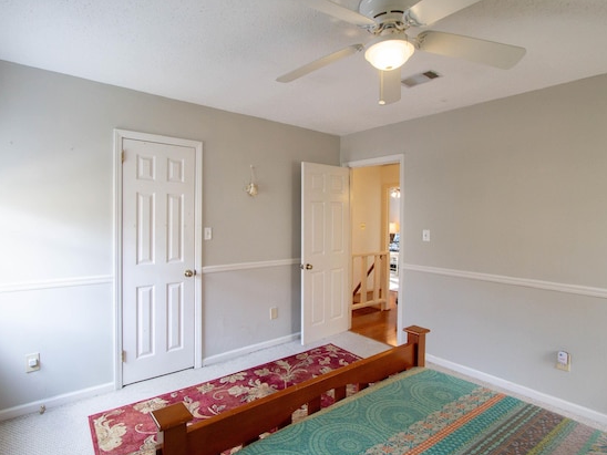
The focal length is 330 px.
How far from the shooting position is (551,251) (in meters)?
2.61

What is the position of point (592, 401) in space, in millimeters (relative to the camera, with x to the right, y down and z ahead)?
(2049, 1237, 2430)

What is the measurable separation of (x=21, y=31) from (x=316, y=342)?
138 inches

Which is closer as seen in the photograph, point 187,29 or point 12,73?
point 187,29

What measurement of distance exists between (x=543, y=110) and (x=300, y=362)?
296 centimetres

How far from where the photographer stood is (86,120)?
8.08 ft

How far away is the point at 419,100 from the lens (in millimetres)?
2895

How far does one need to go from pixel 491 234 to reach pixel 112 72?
128 inches

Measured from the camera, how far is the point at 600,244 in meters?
2.39

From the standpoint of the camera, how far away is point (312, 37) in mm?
1866

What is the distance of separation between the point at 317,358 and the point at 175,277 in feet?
5.22

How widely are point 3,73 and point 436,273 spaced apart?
3768 millimetres

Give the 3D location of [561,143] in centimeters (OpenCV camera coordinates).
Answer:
(193, -63, 255)

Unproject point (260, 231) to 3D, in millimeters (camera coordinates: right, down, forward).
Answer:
(-456, 47, 3506)

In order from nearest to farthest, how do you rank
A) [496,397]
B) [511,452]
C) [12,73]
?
[511,452] < [496,397] < [12,73]

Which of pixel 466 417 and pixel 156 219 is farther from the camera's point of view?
pixel 156 219

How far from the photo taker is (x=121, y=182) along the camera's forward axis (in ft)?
8.55

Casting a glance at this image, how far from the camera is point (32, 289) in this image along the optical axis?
2283 mm

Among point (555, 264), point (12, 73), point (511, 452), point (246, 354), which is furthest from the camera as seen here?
point (246, 354)

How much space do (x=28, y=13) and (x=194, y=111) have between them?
141 cm

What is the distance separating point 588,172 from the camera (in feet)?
7.98

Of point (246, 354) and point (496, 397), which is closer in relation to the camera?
point (496, 397)

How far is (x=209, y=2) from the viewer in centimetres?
156
